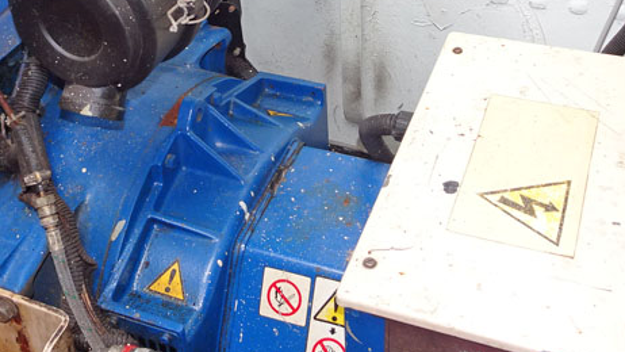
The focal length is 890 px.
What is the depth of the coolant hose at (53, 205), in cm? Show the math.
Endpoints: (24, 55), (97, 350)
Physical size ≈ 29.0 cm
Apparent size = sqrt((97 - 24)^2 + (350 - 55)^2) = 304 px
Distance = focal length * physical size / apparent size = 890 * 29.0 / 304 = 84.9 cm
